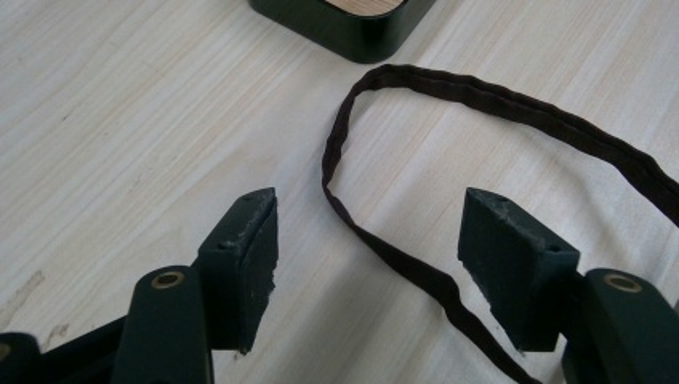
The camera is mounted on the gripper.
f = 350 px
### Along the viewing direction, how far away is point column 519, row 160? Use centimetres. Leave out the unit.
15.4

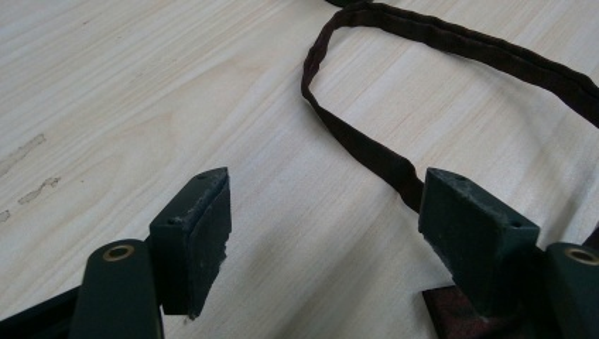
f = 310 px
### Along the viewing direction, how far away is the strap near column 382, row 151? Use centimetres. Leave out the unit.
13.7

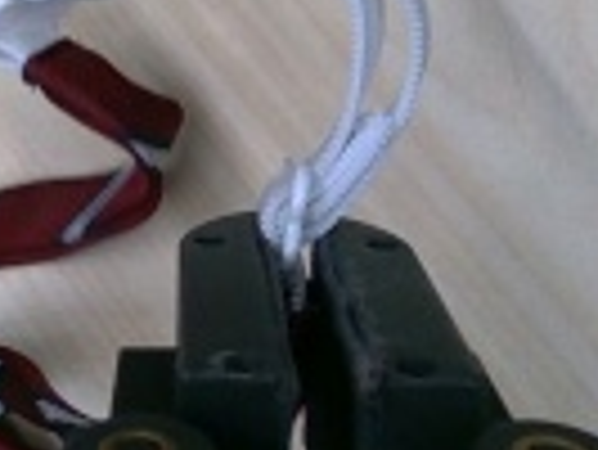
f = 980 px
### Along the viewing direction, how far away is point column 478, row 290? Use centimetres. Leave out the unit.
17.6

